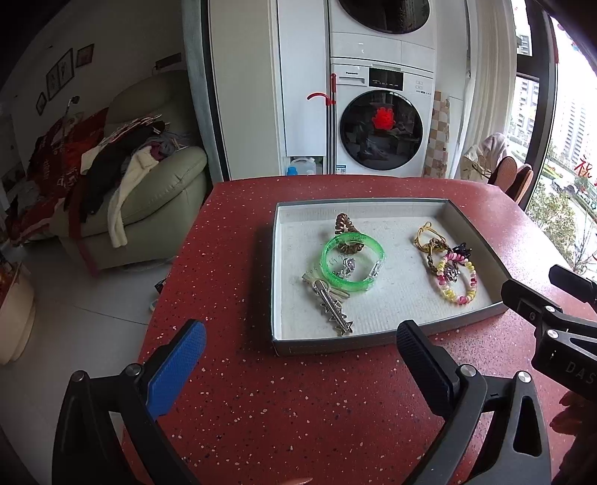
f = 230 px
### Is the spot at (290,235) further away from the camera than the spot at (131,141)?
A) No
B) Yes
A) No

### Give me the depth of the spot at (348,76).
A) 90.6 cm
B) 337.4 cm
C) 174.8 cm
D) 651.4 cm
A) 90.6 cm

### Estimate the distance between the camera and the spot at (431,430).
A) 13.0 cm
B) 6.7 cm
A) 13.0 cm

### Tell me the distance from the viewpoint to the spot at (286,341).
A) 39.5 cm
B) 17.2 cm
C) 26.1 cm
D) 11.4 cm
B) 17.2 cm

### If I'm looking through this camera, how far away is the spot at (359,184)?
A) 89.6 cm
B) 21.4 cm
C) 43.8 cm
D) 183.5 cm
C) 43.8 cm

